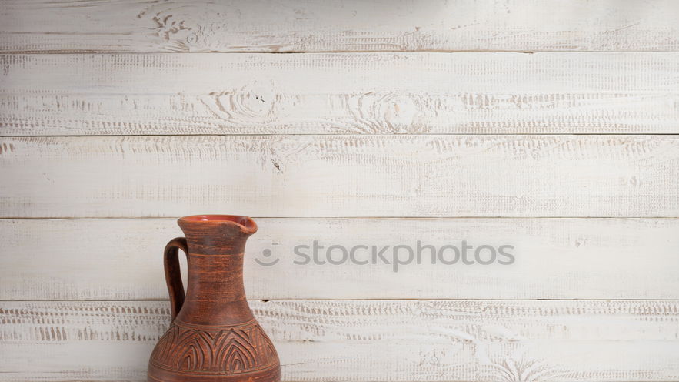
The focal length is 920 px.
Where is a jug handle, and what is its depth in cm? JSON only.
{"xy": [174, 273], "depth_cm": 117.4}
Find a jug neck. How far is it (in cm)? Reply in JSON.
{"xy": [215, 270], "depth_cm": 113.0}
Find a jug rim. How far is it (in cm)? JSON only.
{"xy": [222, 219], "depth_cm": 114.7}
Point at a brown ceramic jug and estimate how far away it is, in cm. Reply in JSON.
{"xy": [212, 339], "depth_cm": 111.7}
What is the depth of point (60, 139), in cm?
123.5
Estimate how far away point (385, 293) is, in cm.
125.6
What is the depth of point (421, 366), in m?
1.258
